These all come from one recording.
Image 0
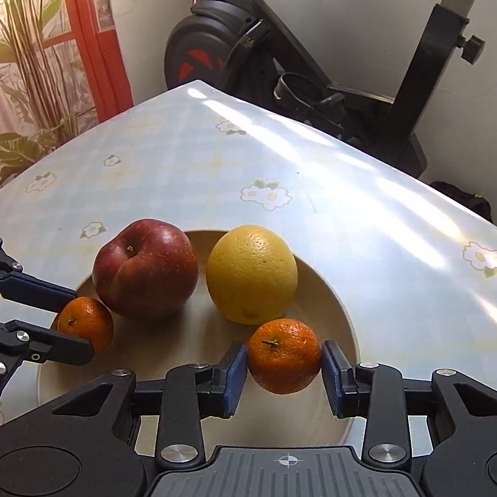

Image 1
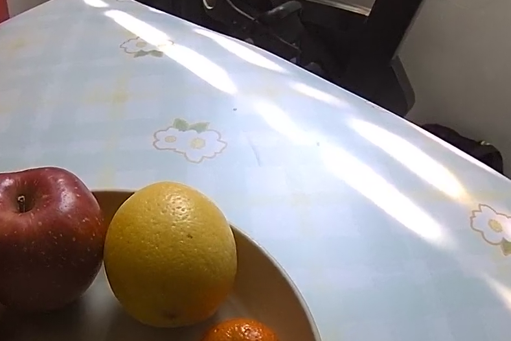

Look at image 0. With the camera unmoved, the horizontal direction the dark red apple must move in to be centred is right.
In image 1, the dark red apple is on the left.
